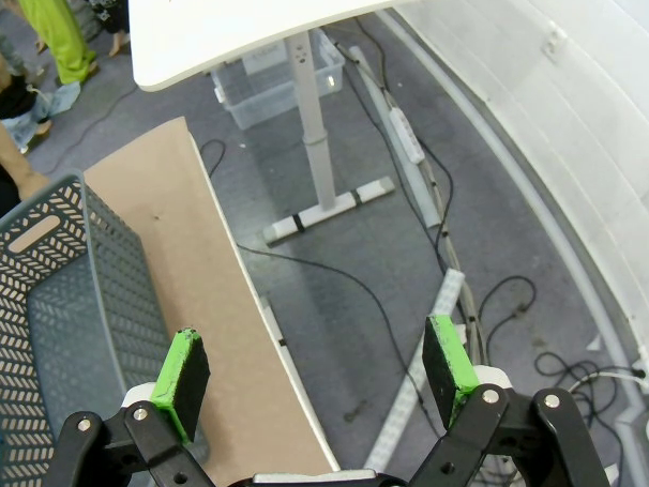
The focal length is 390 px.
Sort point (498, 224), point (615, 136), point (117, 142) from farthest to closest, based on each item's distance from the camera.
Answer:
1. point (117, 142)
2. point (498, 224)
3. point (615, 136)

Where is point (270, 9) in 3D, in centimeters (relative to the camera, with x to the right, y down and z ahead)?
(-9.2, -40.1, 57.7)

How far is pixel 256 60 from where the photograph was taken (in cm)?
165.0

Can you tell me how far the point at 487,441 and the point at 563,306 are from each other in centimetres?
139.3

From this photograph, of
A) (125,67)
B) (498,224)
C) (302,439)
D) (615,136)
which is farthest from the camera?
(125,67)

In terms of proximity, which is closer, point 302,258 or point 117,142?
point 302,258

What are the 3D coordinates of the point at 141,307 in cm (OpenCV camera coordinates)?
(-17.6, 6.1, 34.4)

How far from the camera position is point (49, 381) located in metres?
0.366

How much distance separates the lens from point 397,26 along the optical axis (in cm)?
177.2

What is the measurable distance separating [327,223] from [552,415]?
132.6 cm

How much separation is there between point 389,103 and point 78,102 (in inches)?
68.76

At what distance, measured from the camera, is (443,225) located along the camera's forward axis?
135.1 cm

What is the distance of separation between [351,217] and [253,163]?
1.536 ft

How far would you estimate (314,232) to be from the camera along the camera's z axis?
4.554 ft

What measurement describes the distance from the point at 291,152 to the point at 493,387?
1.508 m

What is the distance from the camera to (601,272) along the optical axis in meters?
1.142

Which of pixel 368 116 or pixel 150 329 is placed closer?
pixel 150 329

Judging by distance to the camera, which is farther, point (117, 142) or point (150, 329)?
point (117, 142)

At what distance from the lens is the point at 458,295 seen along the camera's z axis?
1231 mm

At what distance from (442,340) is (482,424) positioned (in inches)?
1.50

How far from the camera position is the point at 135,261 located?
1.237 ft

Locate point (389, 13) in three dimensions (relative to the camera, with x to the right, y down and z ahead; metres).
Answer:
(0.344, -1.224, 1.799)

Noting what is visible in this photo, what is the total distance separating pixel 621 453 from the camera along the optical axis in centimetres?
94.5
